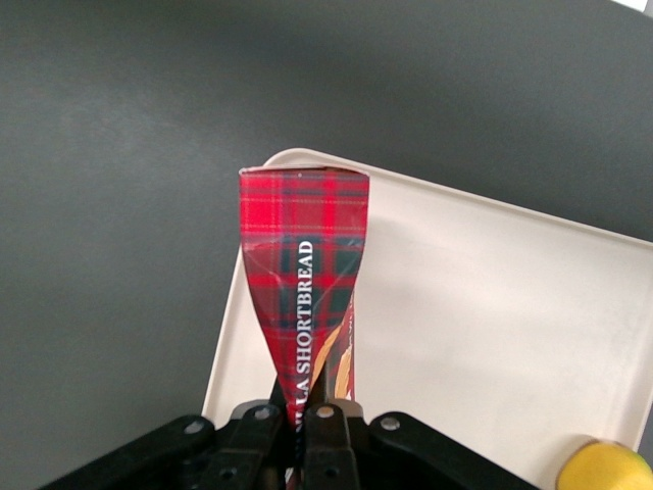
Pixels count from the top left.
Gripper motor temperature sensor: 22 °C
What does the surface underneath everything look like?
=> Plain and dark grey
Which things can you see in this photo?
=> Shortbread package, cream tray, yellow fruit, black gripper
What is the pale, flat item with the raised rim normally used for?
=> It is normally used for carrying or serving things.
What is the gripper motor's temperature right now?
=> 22 °C
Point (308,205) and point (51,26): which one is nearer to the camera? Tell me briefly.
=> Of point (51,26) and point (308,205), the one nearer the lens is point (308,205).
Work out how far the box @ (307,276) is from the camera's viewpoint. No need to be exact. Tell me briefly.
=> The box @ (307,276) has a depth from the camera of 5 in.
